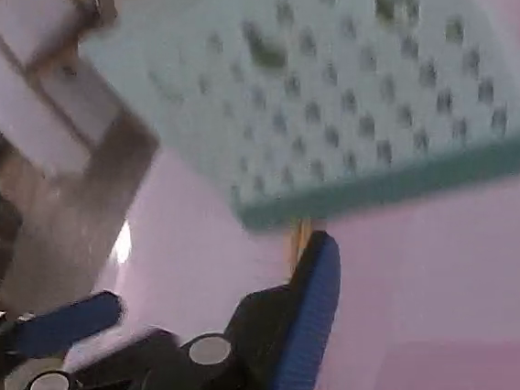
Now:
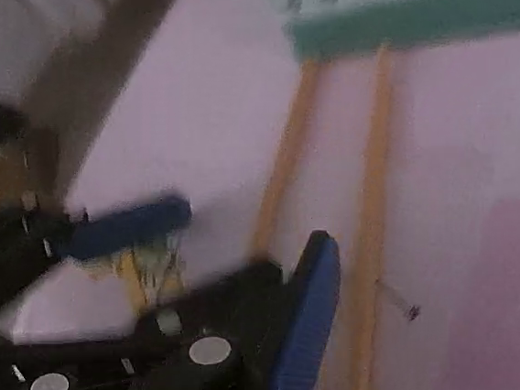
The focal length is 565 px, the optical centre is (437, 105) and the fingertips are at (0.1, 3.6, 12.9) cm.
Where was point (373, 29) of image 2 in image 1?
[296, 208]
